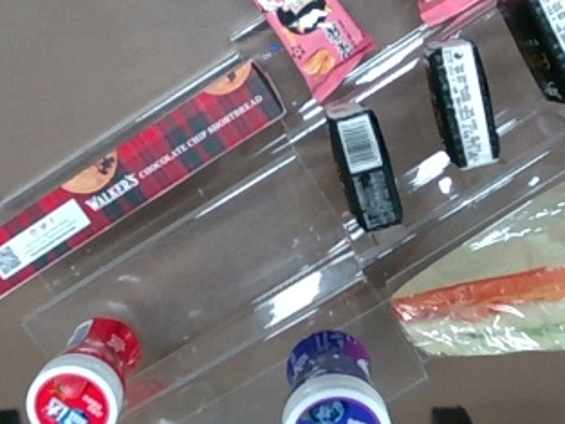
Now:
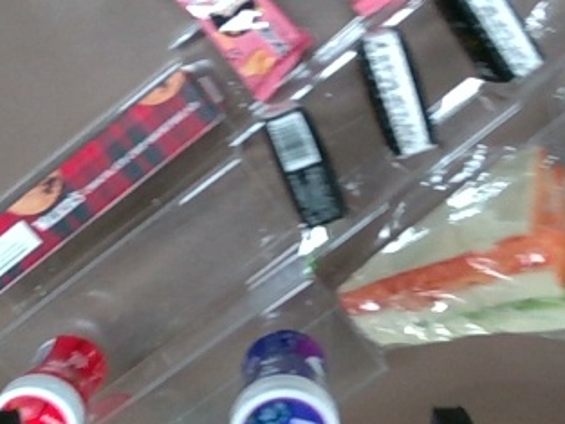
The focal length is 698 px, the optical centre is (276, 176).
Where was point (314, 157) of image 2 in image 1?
[377, 161]
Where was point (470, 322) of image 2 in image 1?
[529, 337]
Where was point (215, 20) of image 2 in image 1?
[283, 16]
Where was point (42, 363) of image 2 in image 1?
[81, 343]
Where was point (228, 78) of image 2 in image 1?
[289, 75]
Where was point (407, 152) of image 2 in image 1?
[470, 164]
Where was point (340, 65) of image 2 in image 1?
[402, 72]
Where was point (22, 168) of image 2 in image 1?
[69, 146]
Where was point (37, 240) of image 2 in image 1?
[86, 220]
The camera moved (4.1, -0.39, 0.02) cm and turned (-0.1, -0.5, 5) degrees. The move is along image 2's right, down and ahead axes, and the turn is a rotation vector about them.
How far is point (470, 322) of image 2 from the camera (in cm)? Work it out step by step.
Match in image 1: (529, 337)
Lens distortion: small
Without the rotation = (529, 337) rotated by (0.1, 0.5, -5) degrees = (549, 313)
Disparity in x = 549 - 470 = 79 px
Pixels from centre = 549 - 276 = 273 px
Depth = (focal length × move right - pixels from centre × move ahead) / disparity = (698 × 4.1 - 273 × 0.02) / 79 = (2861.8 - 5.46) / 79 = 2856.34 / 79 = 36.2 cm
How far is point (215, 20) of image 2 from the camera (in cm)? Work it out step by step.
Match in image 1: (283, 16)
Lens distortion: small
Without the rotation = (283, 16) rotated by (0.1, 0.5, -5) degrees = (275, 14)
Disparity in x = 275 - 215 = 60 px
Pixels from centre = 275 - 276 = -1 px
Depth = (focal length × move right - pixels from centre × move ahead) / disparity = (698 × 4.1 - (-1) × 0.02) / 60 = (2861.8 - (-0.02)) / 60 = 2861.82 / 60 = 47.7 cm
